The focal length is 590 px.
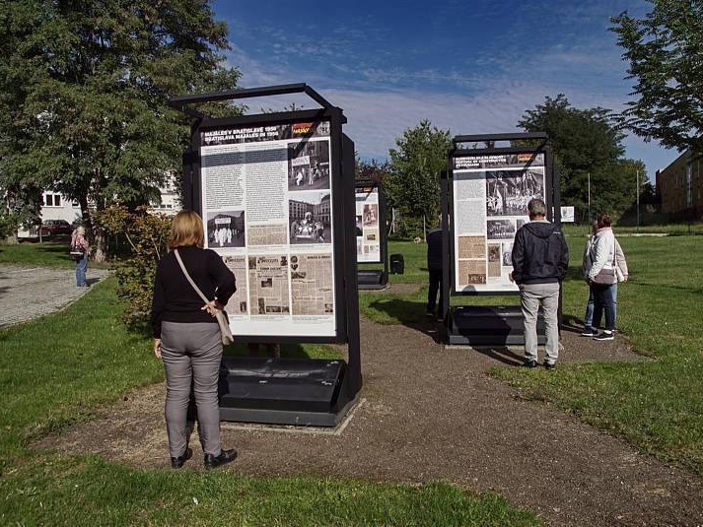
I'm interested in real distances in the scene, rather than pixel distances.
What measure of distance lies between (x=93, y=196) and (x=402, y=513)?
27.9 meters

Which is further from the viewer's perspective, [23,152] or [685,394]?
[23,152]

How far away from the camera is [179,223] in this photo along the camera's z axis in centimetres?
429

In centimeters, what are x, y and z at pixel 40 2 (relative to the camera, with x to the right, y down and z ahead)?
(-1345, -1133, 2583)

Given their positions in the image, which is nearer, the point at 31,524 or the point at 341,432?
the point at 31,524

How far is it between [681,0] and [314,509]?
13.0 meters

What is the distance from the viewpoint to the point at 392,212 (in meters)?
43.1

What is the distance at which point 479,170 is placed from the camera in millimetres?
8529

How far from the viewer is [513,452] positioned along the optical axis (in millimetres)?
4440

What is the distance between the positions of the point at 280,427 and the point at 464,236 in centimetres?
464

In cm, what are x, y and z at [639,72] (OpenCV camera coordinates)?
(621, -412, 1247)

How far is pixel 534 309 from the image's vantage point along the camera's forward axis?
704 cm

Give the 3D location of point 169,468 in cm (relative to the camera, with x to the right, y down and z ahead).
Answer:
(-135, 152, 438)

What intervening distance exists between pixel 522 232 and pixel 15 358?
702 centimetres

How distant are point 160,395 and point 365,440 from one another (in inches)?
103

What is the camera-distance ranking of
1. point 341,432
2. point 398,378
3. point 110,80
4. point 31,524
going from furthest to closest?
point 110,80 → point 398,378 → point 341,432 → point 31,524

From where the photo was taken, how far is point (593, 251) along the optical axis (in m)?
8.84

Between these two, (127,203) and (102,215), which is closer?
(102,215)

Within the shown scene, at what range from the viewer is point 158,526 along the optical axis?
3.51 m

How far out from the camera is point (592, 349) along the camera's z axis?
8.03 metres

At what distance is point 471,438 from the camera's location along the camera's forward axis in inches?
187

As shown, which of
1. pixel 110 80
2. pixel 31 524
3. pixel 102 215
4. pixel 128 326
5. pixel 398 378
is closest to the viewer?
pixel 31 524

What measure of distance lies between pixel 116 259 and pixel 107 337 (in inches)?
72.0
